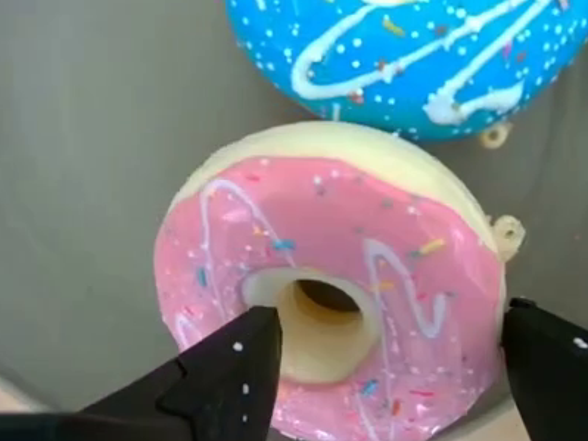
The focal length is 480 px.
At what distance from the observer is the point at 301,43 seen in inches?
3.68

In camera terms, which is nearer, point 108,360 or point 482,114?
point 482,114

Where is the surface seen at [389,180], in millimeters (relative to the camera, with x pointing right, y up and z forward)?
(18, 7, 86)

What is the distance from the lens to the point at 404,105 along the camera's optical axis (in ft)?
0.31

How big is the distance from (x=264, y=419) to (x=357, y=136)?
0.06 meters

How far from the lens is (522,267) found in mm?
123

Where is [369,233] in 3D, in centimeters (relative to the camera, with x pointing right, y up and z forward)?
(1.4, -0.2, 8.8)

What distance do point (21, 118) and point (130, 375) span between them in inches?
2.87

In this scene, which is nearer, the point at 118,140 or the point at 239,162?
the point at 239,162

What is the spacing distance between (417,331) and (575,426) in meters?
0.03

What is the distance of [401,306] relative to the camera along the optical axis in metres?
0.09

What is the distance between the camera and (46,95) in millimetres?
129

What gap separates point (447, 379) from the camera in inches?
3.80

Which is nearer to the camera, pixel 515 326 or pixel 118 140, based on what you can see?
pixel 515 326

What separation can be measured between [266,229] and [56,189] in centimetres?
7.1

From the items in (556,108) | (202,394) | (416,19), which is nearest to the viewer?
(202,394)

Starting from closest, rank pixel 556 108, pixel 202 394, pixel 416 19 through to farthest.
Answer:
pixel 202 394 → pixel 416 19 → pixel 556 108

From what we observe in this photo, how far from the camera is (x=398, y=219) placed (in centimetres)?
8.6

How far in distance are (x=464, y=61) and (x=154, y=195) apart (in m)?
0.09

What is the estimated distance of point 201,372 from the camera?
71 mm

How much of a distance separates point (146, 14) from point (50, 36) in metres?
0.03

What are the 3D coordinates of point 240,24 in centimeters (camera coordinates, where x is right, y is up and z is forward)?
(-1.0, 3.9, 9.7)

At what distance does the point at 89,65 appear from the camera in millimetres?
127
